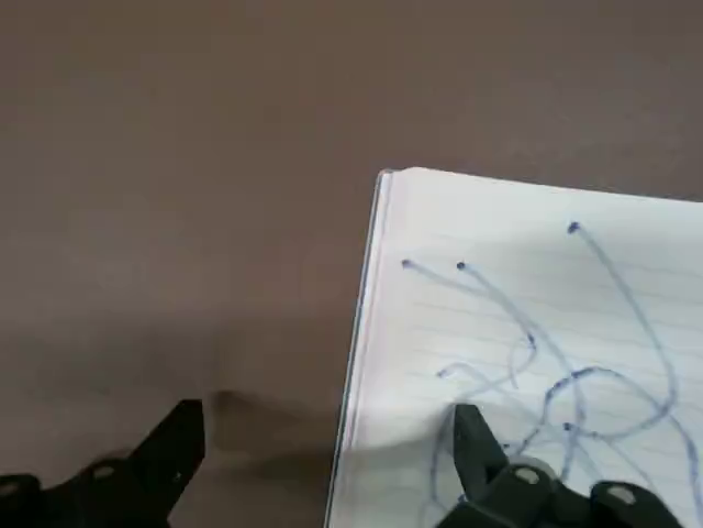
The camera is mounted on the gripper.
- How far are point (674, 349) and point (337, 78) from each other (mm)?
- The actual distance between point (674, 349) and point (337, 78) is close to 147 millimetres.
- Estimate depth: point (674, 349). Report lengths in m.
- Point (674, 349) has a depth from the camera of 0.139 metres.
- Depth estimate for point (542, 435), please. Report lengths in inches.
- Looking through the camera, point (542, 435) is about 5.6 inches away.
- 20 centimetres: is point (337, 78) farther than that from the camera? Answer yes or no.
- no
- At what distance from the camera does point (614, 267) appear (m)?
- In this image, the depth of point (614, 267) is roughly 0.141 metres.
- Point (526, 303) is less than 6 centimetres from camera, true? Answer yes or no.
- no
